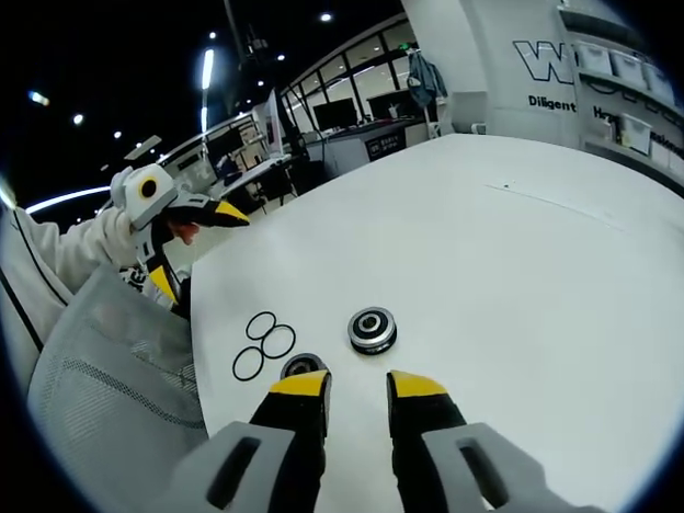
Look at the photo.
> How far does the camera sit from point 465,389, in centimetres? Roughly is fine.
approximately 13 centimeters
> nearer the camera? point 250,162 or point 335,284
point 335,284
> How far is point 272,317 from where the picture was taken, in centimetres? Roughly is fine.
approximately 27 centimeters
